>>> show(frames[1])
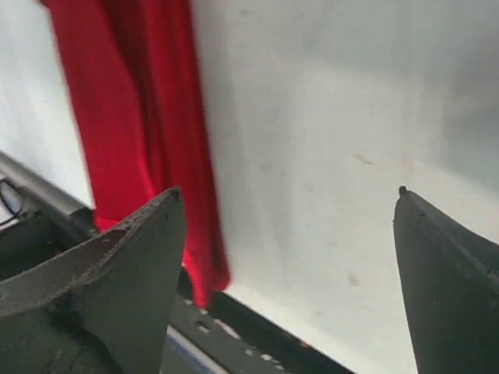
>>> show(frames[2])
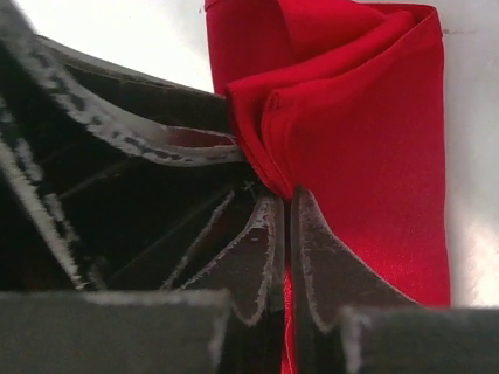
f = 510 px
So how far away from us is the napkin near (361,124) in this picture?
From where the picture was taken, the napkin near (361,124) is about 15.0 cm away.

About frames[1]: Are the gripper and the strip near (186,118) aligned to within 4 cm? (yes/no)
no

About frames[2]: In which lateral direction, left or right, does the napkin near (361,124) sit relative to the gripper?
The lateral correction needed for the napkin near (361,124) is to the right.

